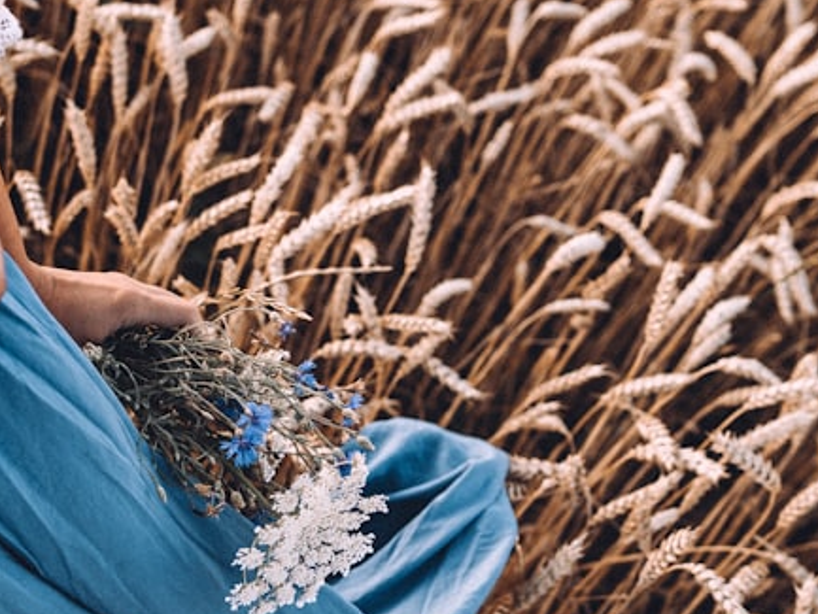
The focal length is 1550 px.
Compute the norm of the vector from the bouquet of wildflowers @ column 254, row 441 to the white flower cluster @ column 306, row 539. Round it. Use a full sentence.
From the bouquet of wildflowers @ column 254, row 441 to the white flower cluster @ column 306, row 539 it is 7 centimeters.
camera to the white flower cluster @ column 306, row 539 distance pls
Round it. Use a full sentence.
From the lens, the white flower cluster @ column 306, row 539 is about 87 centimeters away.
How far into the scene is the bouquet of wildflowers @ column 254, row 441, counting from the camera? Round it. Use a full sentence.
The distance from the camera to the bouquet of wildflowers @ column 254, row 441 is 90 centimeters.
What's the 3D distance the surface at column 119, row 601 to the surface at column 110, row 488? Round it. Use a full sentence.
Measured in 3D, the distance from the surface at column 119, row 601 to the surface at column 110, row 488 is 7 centimeters.
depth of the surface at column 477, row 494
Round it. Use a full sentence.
The surface at column 477, row 494 sits 109 centimeters from the camera.
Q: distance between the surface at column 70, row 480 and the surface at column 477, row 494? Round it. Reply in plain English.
Straight-line distance, the surface at column 70, row 480 to the surface at column 477, row 494: 35 centimeters.
